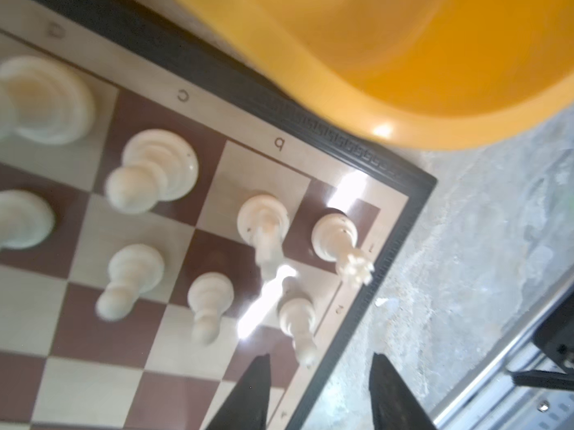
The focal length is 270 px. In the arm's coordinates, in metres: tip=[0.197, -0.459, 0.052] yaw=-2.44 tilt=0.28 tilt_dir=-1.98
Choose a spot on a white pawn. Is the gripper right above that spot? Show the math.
White pawn: at (296, 323)
Spot straight below the gripper: (306, 329)
Error right in the picture ≈ -0.004 m
Error up in the picture ≈ 0.002 m
Picture right, in the arm's axes = (cos(yaw), sin(yaw)) = (cos(-2.44), sin(-2.44)) = (-0.764, -0.645)
Picture up, in the arm's axes = (-sin(yaw), cos(yaw)) = (0.645, -0.764)
Move = error right × picture right + error up × picture up = -0.004 × (-0.764, -0.645) + 0.002 × (0.645, -0.764) = (0.004, 0.001) m
Target = tip + move = (0.197, -0.459) + (0.004, 0.001) = (0.201, -0.458) m
Distance to move = √(0.004² + 0.001²) = 0.004 m
Lined up (within 0.02 m)? 0.004 < 0.02, so yes
